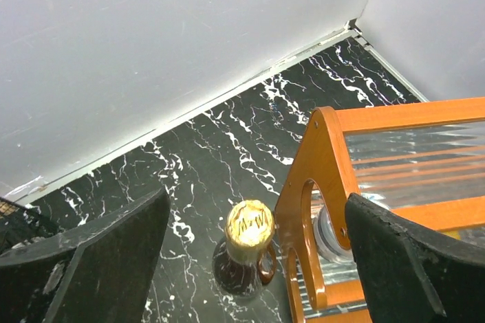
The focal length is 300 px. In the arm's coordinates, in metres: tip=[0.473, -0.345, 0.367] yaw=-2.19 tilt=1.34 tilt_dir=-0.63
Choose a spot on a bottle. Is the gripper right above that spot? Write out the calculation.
Bottle: at (241, 252)
Where the gripper would land: (252, 208)
Error right in the picture ≈ -0.005 m
Error up in the picture ≈ -0.023 m
Picture right, in the arm's axes = (cos(yaw), sin(yaw)) = (cos(-2.19), sin(-2.19)) = (-0.580, -0.814)
Picture up, in the arm's axes = (-sin(yaw), cos(yaw)) = (0.814, -0.580)
Move = error right × picture right + error up × picture up = -0.005 × (-0.580, -0.814) + (-0.023) × (0.814, -0.580) = (-0.016, 0.017) m
New position = tip + move = (0.473, -0.345) + (-0.016, 0.017) = (0.457, -0.328) m
Distance to move = √((-0.016)² + 0.017²) = 0.023 m
Lined up (within 0.02 m)? 0.023 ≥ 0.02, so no
